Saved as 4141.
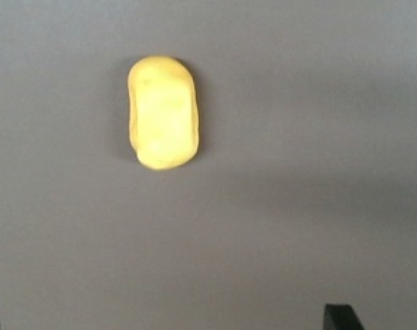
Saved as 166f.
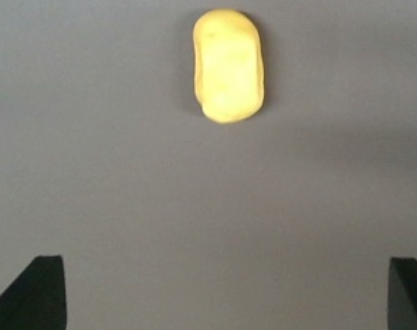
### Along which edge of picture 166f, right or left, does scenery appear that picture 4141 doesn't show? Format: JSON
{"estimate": "left"}

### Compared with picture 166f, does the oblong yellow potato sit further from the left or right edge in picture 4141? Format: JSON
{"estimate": "right"}

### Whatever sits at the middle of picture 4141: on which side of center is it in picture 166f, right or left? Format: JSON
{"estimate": "right"}

